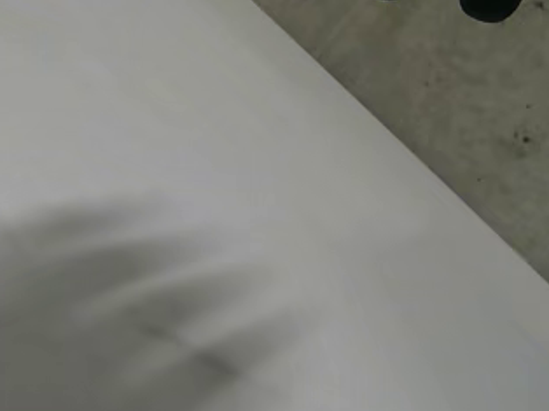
Is it the case that the spot at pixel (472, 271) lies farther from the camera than the white table at (144, 341)? Return JSON.

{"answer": true}

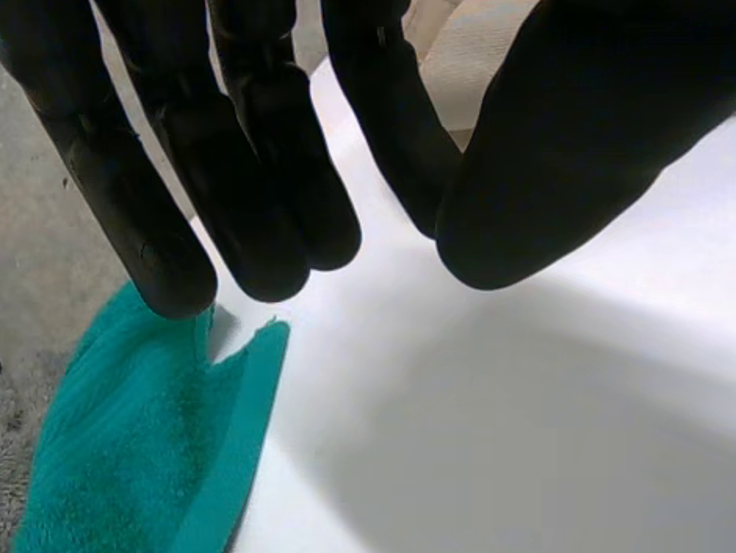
Is it the case that the teal towel at (140, 475) lies farther from the camera than the spot at pixel (721, 525)? Return JSON.

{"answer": true}

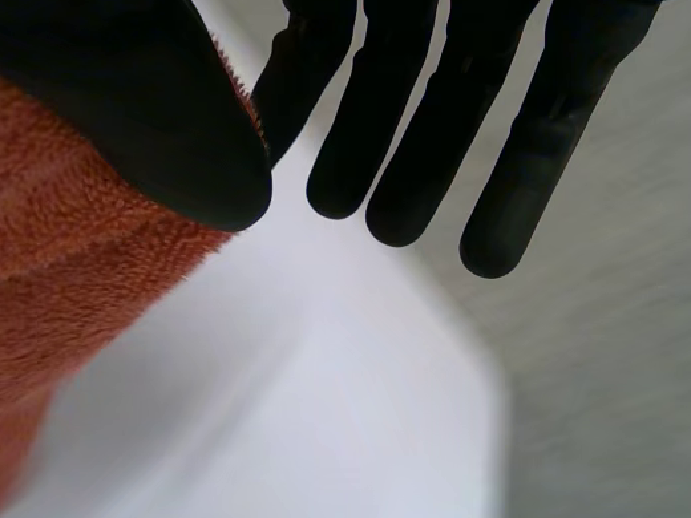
Is it the case that the spot at pixel (690, 457) lies farther from the camera than the spot at pixel (562, 152)? Return JSON.

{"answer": true}

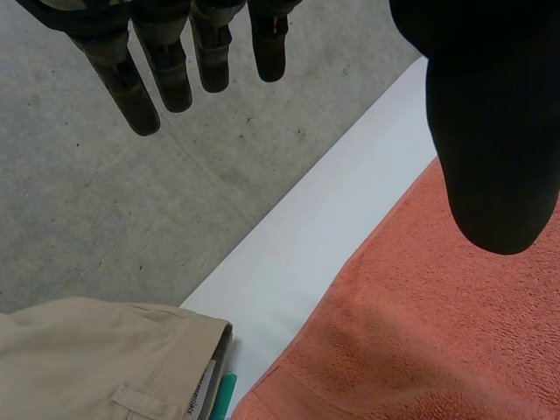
Is it the case that the spot at pixel (32, 185) lies farther from the camera than the towel at (419, 332)? Return JSON.

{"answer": true}

